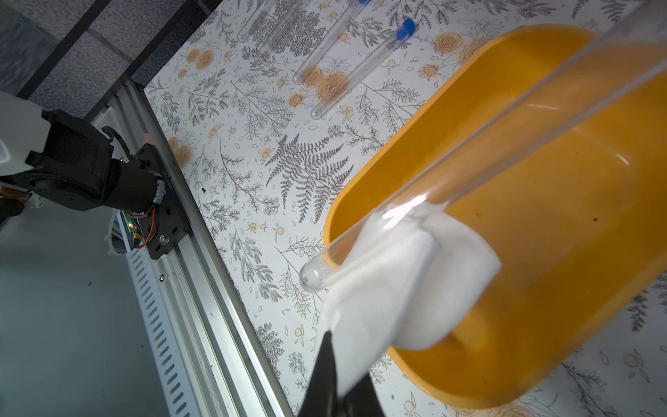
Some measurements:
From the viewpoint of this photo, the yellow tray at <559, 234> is 19.2 cm away.
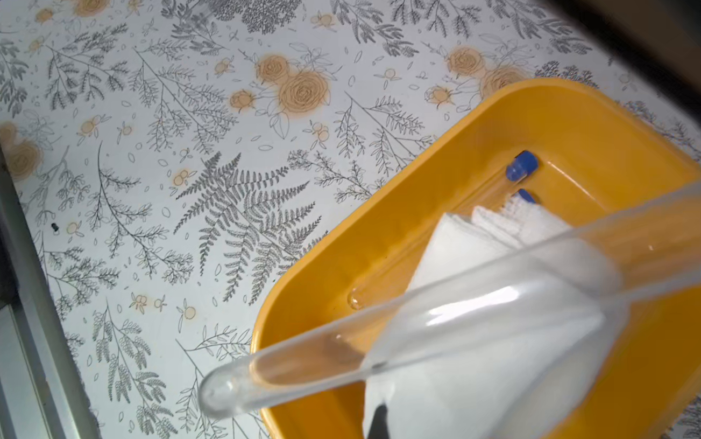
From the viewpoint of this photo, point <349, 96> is 31.2 cm away.
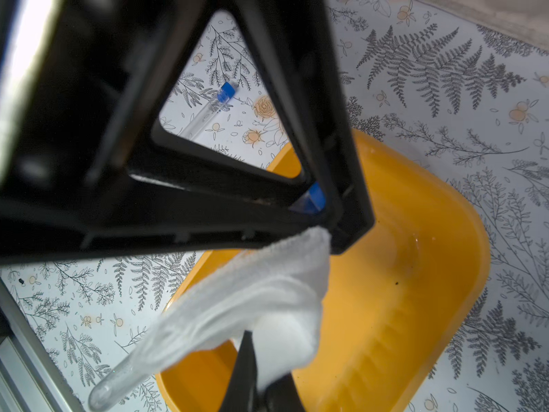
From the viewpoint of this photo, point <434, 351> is 15.5 cm away.
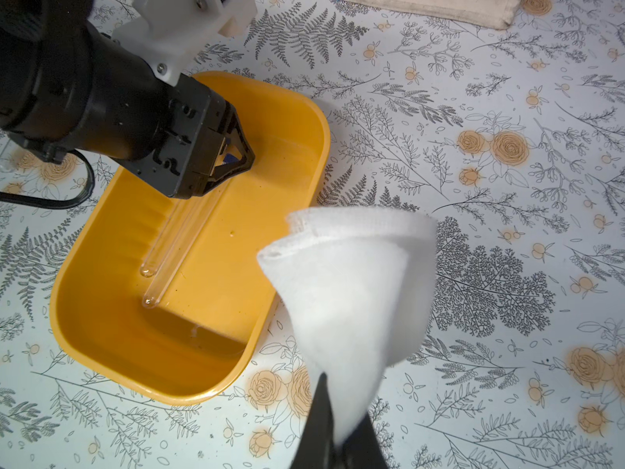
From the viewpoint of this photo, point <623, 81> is 27.0 cm away.
